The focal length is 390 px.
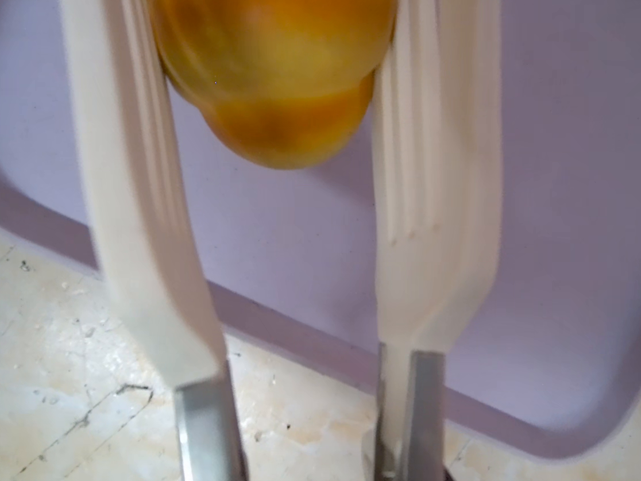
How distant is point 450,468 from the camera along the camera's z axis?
0.167 meters

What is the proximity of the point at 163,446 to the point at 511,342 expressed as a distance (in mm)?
143

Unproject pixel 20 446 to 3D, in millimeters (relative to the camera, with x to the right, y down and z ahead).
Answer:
(-107, 69, 136)

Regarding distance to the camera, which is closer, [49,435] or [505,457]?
[49,435]

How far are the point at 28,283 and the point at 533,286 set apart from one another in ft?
0.614

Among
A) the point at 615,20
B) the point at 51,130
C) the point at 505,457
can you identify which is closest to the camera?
the point at 51,130

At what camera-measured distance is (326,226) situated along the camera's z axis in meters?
0.140

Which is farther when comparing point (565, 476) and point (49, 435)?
point (565, 476)

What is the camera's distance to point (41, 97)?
12.1 centimetres

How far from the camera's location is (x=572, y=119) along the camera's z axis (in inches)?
5.89

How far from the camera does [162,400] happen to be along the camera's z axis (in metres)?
0.142

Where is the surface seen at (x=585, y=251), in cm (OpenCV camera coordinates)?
(10.9, 0.4, 15.9)

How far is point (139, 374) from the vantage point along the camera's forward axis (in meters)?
0.140

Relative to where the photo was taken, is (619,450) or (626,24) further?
(619,450)

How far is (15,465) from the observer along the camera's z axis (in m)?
0.137

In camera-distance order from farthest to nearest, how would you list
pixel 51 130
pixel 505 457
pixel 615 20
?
pixel 505 457, pixel 615 20, pixel 51 130

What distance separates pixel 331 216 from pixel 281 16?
76 mm

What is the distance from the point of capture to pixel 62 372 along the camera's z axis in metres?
0.135

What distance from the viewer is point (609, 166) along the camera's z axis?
15.5 cm

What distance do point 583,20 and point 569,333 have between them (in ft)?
0.378

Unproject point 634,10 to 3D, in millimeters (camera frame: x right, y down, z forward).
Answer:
(119, -81, 148)

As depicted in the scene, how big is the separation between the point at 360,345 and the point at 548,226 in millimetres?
87

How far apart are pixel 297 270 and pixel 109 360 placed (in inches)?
2.90
